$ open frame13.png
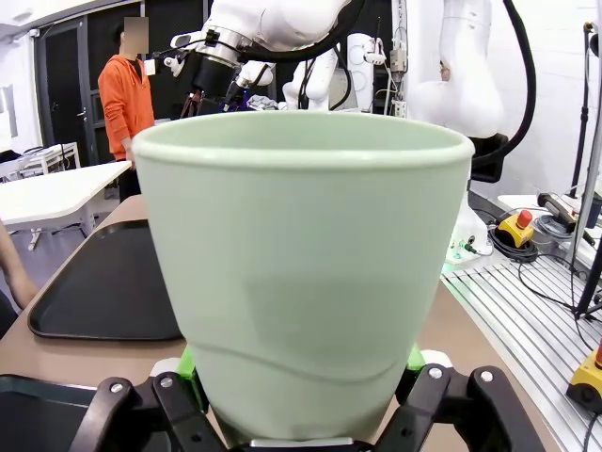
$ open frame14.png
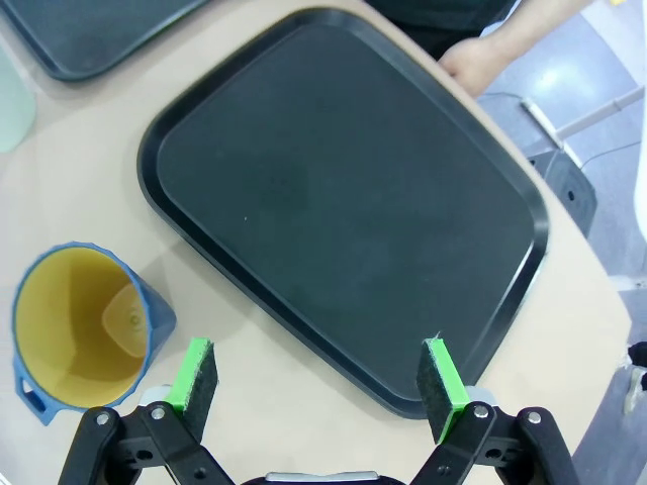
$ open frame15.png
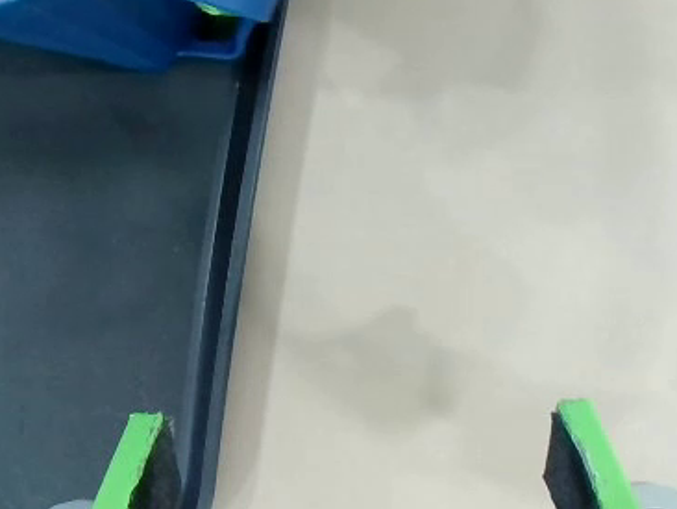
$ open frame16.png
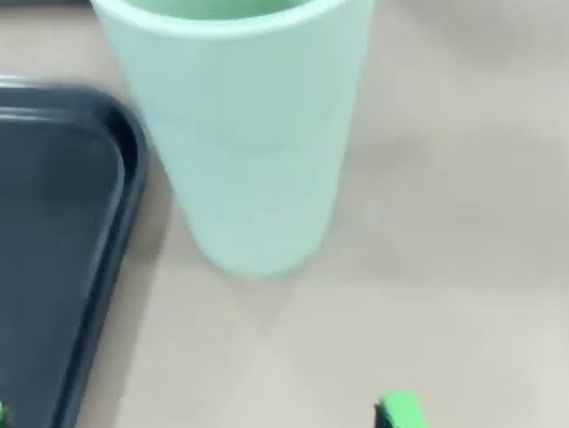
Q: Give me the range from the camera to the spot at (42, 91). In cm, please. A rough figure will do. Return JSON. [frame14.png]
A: {"result_cm": 24}
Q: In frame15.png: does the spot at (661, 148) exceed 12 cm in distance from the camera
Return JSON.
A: {"result": true}
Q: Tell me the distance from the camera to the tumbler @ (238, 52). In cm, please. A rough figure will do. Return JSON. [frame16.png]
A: {"result_cm": 16}
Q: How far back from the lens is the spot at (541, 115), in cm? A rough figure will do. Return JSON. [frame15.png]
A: {"result_cm": 22}
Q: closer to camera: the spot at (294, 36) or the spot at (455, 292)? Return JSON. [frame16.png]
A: {"result": "spot at (294, 36)"}
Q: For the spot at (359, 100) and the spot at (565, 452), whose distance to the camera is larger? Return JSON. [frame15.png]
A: {"result": "spot at (359, 100)"}
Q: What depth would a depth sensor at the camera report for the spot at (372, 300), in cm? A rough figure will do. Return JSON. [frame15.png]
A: {"result_cm": 23}
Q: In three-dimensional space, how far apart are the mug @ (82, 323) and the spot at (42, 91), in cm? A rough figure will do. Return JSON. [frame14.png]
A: {"result_cm": 22}
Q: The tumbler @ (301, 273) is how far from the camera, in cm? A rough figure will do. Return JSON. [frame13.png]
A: {"result_cm": 6}
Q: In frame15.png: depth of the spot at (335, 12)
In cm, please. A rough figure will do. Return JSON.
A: {"result_cm": 22}
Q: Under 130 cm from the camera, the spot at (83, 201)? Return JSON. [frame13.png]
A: {"result": true}
